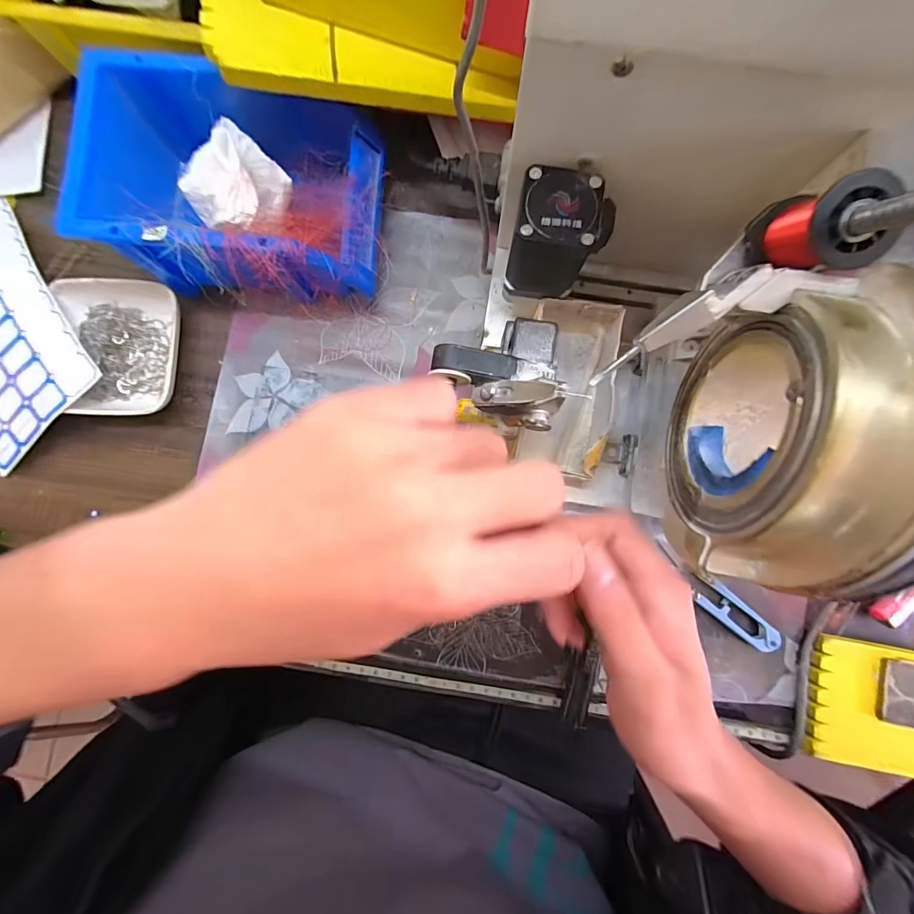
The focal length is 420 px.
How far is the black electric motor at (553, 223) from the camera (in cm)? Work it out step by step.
Edges: (573, 168), (546, 298)
Real size ≈ 7.6 cm
Apparent size = sqrt((573 - 546)^2 + (298 - 168)^2) = 133 px
Distance = focal length * real size / apparent size = 420 * 7.6 / 133 = 24.0 cm
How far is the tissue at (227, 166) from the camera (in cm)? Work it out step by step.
Edges: (204, 142), (281, 216)
Real size ≈ 7.1 cm
Apparent size = sqrt((281 - 204)^2 + (216 - 142)^2) = 107 px
Distance = focal length * real size / apparent size = 420 * 7.1 / 107 = 27.9 cm
